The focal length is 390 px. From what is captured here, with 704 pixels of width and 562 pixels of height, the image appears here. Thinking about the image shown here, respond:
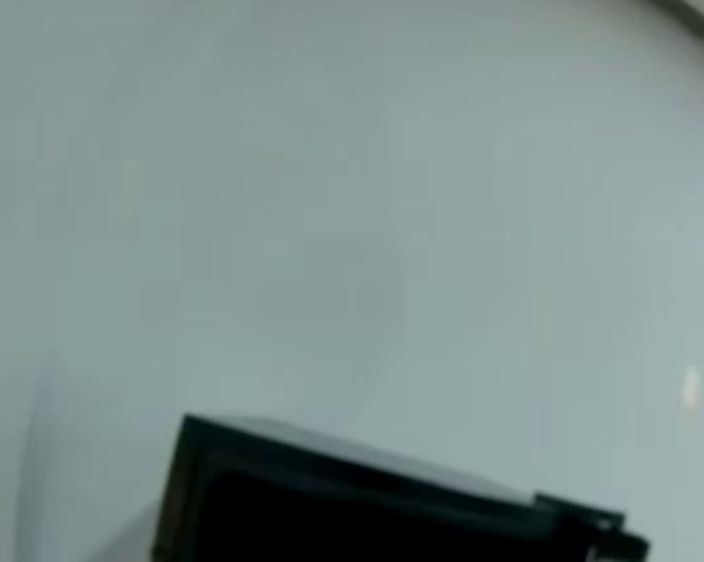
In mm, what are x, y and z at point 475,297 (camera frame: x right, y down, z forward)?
(223, 24, 694)

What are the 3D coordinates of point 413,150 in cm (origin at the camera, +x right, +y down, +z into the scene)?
(11.6, -26.2, 79.5)

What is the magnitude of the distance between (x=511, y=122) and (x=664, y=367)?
63.6 cm

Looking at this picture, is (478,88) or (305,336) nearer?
(305,336)

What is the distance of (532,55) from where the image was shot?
921 mm

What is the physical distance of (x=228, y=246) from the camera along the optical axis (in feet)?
2.35

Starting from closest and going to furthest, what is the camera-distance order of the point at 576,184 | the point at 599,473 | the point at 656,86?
the point at 599,473 < the point at 576,184 < the point at 656,86

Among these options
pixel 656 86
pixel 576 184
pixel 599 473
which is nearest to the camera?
pixel 599 473

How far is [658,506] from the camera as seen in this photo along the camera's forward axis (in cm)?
55.5

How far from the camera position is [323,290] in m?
0.69

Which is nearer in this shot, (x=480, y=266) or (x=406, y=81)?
(x=480, y=266)

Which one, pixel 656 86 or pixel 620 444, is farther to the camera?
pixel 656 86

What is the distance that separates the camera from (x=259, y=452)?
27.5cm

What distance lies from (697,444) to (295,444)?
2.940ft

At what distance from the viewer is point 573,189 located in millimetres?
786

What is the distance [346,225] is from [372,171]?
0.412ft

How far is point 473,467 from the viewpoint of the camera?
1.937 feet

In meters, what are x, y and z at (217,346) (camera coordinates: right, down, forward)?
(-0.228, 0.103, 0.658)

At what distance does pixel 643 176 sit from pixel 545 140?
271mm

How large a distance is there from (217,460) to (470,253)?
58.6 cm

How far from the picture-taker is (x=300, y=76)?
847 millimetres

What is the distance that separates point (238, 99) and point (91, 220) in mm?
362

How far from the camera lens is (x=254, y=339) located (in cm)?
66.4
